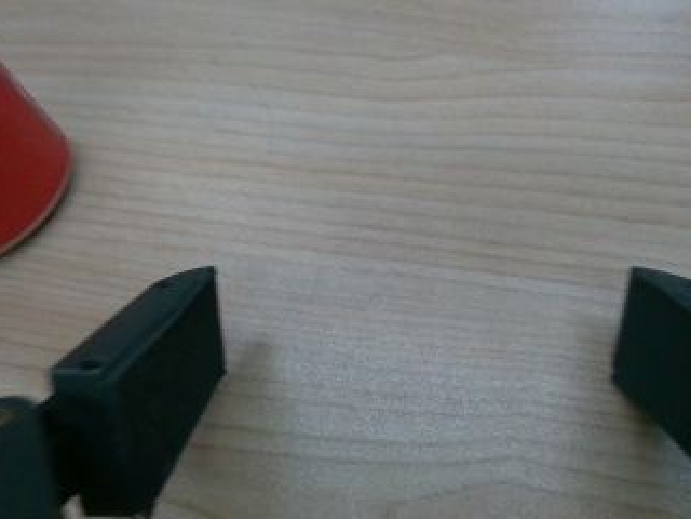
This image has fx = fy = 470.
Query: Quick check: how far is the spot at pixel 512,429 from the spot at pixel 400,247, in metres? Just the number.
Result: 0.050
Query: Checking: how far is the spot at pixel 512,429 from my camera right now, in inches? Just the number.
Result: 3.9
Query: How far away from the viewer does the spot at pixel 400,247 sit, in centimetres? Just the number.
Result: 12.1
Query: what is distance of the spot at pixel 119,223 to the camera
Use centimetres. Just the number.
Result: 13.5
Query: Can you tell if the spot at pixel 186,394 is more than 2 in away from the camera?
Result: yes
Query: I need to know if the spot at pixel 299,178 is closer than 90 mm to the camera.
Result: no
